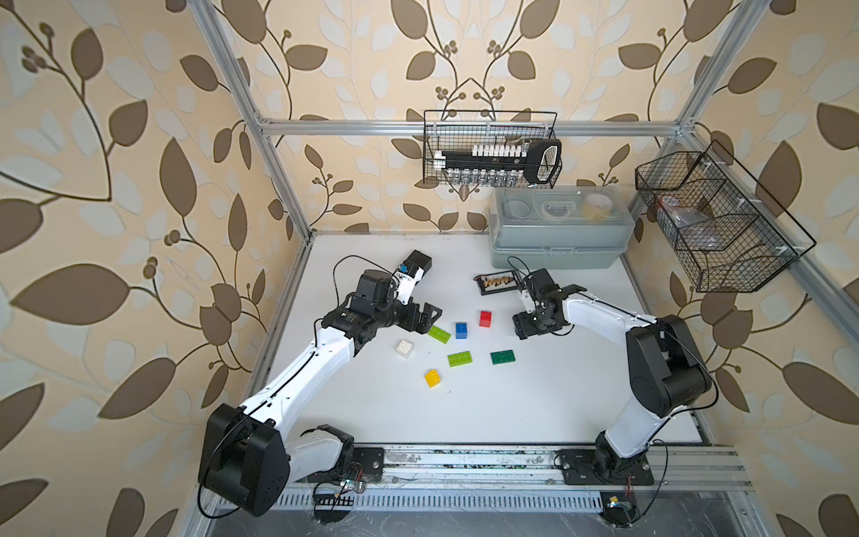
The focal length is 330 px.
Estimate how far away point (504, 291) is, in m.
1.068
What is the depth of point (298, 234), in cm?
124.0
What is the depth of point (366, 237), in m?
1.239
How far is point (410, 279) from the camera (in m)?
0.725
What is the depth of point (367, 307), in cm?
62.6
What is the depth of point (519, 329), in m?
0.869
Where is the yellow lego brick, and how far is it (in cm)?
(432, 376), 86.8 cm
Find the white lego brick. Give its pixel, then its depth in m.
(404, 348), 0.904 m
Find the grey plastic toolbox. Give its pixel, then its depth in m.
(530, 227), 0.960 m
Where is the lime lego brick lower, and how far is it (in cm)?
(459, 359), 91.6 cm
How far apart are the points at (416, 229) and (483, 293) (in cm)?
37.6
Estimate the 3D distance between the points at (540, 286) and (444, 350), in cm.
34.4
